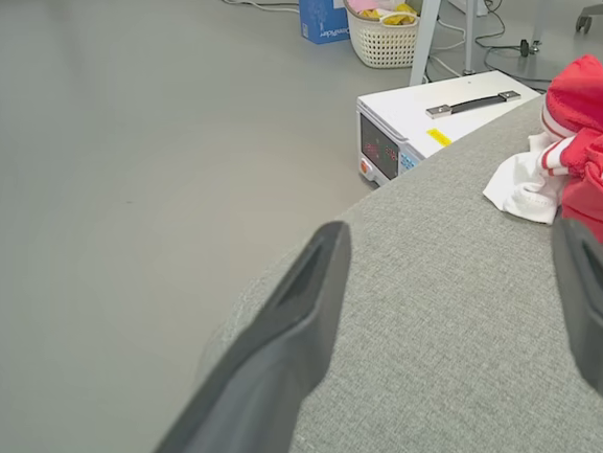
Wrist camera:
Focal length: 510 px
Q: Is the point at column 4, row 214 further back in the scene than the point at column 418, row 241? Return a boolean.
A: true
Q: Is the point at column 255, row 4 or the point at column 329, row 12 the nearer one?
A: the point at column 329, row 12
Q: Please report the distance between the lens and the point at column 168, row 197.
A: 103cm
Q: Estimate, in the real 3D scene, the distance from the point at column 255, row 4 to the point at column 418, row 241.
A: 200cm
Q: What is the distance between the camera and the point at column 179, row 126?
A: 126cm
Q: Measure how far the point at column 4, row 214 and the point at column 168, row 197 are from each other.
A: 28cm
Q: Are the camera and the point at column 326, row 35 separated by more than 80cm? Return a boolean.
A: true
